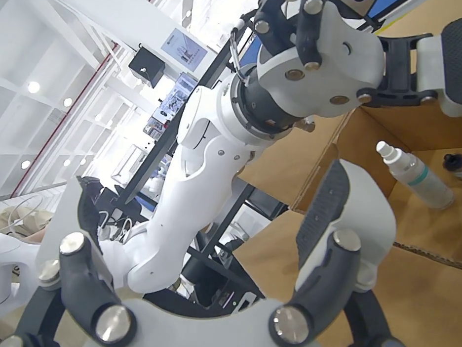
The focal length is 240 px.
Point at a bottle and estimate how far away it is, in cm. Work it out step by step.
Position in the image: (413, 182)
Edge pixels: (403, 184), (423, 163)
Apparent size = sqrt((423 - 403)^2 + (184 - 163)^2) = 29 px
Real size: about 3.9 cm
Distance from the camera = focal length * real size / apparent size = 240 * 3.9 / 29 = 32.3 cm
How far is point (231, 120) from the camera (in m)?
0.215
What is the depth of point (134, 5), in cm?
370.8
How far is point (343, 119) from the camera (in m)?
0.424
